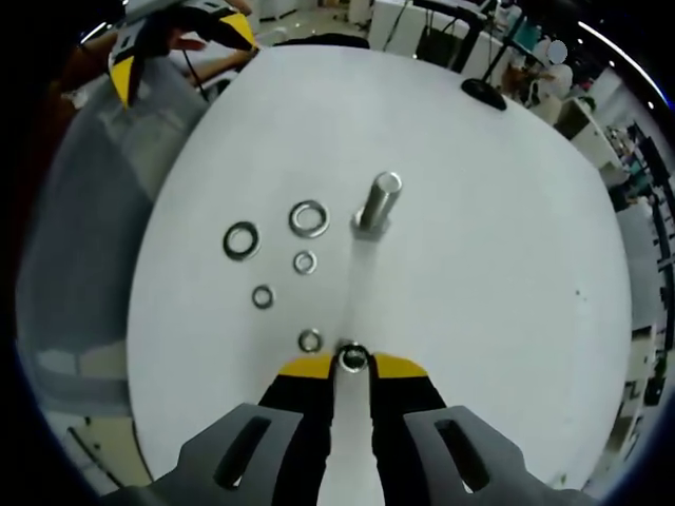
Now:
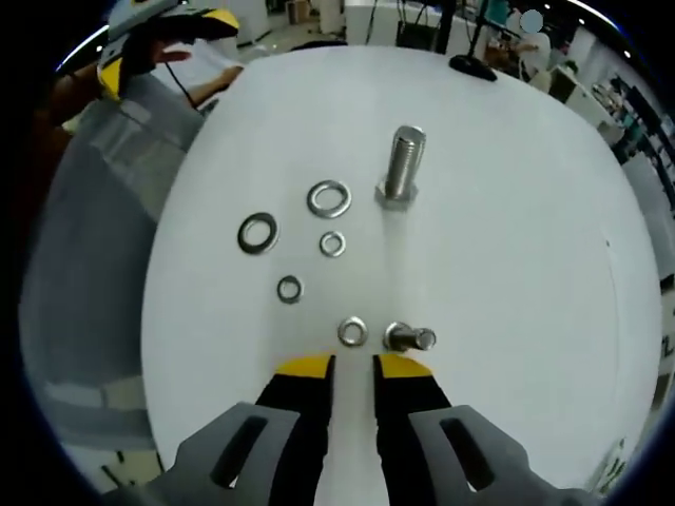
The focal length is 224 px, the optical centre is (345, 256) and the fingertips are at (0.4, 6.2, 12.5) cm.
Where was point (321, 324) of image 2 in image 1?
[286, 331]
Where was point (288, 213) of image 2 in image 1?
[270, 226]
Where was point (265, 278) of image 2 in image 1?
[243, 284]
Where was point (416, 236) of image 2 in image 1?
[381, 266]
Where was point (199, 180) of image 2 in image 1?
[194, 176]
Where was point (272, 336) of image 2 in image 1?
[245, 335]
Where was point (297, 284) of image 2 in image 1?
[270, 293]
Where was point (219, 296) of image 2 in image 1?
[202, 293]
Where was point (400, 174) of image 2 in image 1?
[375, 211]
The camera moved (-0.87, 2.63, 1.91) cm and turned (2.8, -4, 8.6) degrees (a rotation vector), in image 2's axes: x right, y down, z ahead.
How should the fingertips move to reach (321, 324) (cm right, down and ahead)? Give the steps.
In image 1: (286, 331)
Lens distortion: too large to triangulate
Estimated depth ≈ 14.0 cm
Right of the camera ≈ -1.6 cm
Down from the camera ≈ 4.4 cm
From the fingertips = (right, down, depth) - fingertips = (-1.6, 4.4, 14.0) - (0.4, 6.2, 12.5) = (-2.0, -1.8, 1.5) cm
Between the fingers? maybe
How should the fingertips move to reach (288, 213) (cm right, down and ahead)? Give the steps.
In image 1: (270, 226)
Lens distortion: small
Without the rotation = (270, 226) rotated by (-2.8, 4, -8.6) degrees = (285, 248)
Parallax in y = 248 - 213 = 35 px
Pixels from centre = 248 - 256 = -8 px
Depth = (focal length × move down - pixels from centre × move ahead) / parallax = (224 × 2.63 - (-8) × 1.91) / 35 = (589.12 - (-15.28)) / 35 = 604.4 / 35 = 17.3 cm
Right of the camera ≈ -4.6 cm
Down from the camera ≈ -3.5 cm
From the fingertips = (right, down, depth) - fingertips = (-4.6, -3.5, 17.3) - (0.4, 6.2, 12.5) = (-5.0, -9.7, 4.8) cm
Between the fingers? no
